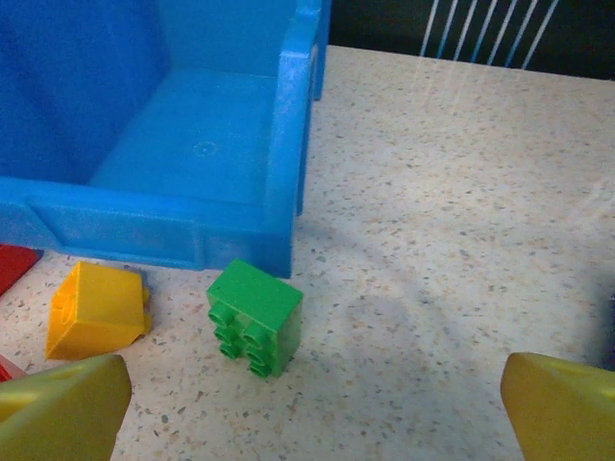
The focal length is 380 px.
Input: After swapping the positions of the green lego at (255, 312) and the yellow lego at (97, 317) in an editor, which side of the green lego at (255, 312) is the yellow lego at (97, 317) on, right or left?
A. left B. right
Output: B
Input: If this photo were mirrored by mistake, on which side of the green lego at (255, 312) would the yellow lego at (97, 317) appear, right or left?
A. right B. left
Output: A
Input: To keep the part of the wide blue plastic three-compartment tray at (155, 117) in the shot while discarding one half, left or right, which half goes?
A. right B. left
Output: A
